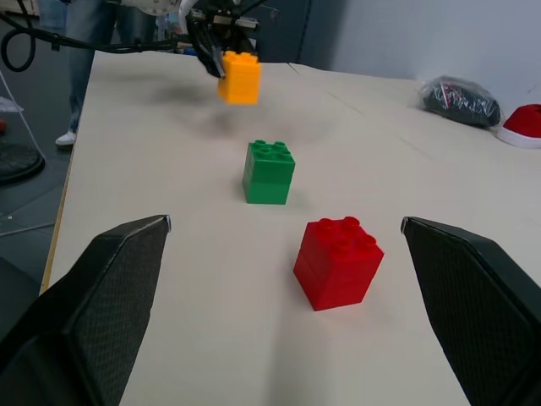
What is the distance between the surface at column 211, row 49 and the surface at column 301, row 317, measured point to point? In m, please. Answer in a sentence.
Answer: The segment joining the surface at column 211, row 49 and the surface at column 301, row 317 has a length of 0.265 metres.
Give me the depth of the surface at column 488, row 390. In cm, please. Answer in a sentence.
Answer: Along the camera's viewing axis, the surface at column 488, row 390 is 6.4 centimetres out.
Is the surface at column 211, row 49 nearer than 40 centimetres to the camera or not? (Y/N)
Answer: Y.
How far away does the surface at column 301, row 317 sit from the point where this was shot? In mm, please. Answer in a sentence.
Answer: Seen from the camera, the surface at column 301, row 317 lies at a depth of 173 millimetres.
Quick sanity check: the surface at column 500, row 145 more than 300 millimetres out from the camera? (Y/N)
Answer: Y.
